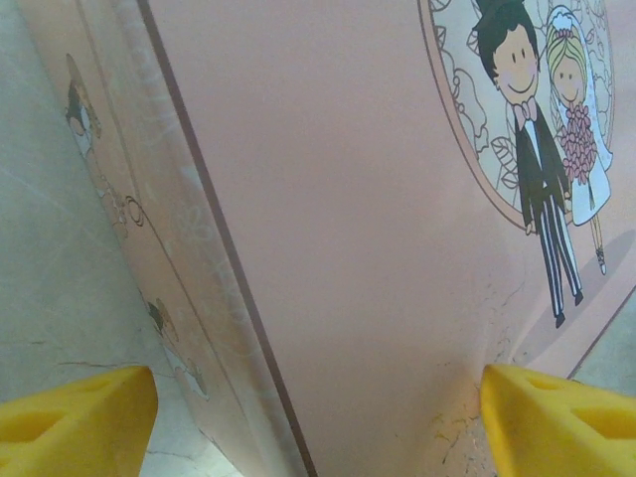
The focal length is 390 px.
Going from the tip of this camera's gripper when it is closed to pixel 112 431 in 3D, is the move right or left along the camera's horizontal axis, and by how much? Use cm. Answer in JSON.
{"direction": "left", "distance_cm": 4.0}

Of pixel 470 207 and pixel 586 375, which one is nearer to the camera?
pixel 470 207

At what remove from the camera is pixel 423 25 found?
0.085m

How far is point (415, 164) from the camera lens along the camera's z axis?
0.270ft

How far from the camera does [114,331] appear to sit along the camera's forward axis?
123 millimetres

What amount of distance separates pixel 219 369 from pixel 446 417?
51 mm

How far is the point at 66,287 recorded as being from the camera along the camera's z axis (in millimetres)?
116

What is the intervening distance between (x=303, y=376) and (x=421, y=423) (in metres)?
0.033

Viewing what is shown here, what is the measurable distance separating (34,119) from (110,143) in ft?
0.162

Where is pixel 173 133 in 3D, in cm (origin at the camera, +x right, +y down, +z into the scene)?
(-2.0, -1.6, 5.7)

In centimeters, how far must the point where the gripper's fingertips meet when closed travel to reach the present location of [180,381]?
5.7

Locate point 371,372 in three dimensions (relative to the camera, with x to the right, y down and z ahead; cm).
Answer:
(1.1, 2.5, 7.4)

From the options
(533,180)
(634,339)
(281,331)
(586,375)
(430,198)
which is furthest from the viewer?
(634,339)

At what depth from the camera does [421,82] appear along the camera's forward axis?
8.4 centimetres

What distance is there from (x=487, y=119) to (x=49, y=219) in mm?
125

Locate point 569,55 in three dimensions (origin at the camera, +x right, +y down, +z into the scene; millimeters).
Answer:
(83, -59, 124)

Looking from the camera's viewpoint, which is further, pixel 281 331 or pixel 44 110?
pixel 44 110

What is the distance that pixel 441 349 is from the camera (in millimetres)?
86

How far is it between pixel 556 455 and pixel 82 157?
13.8 cm

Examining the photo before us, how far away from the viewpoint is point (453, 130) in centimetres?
9.0

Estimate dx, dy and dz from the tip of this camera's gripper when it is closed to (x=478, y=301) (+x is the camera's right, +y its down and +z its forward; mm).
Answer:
(39, -20, 0)

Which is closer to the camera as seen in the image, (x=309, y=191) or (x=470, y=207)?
(x=309, y=191)

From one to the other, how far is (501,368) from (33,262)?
12.7cm

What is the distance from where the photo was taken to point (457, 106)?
9.1 centimetres

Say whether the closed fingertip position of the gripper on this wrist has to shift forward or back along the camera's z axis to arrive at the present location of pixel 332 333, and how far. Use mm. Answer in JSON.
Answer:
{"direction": "back", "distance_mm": 23}

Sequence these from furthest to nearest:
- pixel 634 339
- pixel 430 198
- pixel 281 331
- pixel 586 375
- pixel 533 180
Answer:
pixel 634 339 → pixel 586 375 → pixel 533 180 → pixel 430 198 → pixel 281 331

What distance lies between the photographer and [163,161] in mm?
61
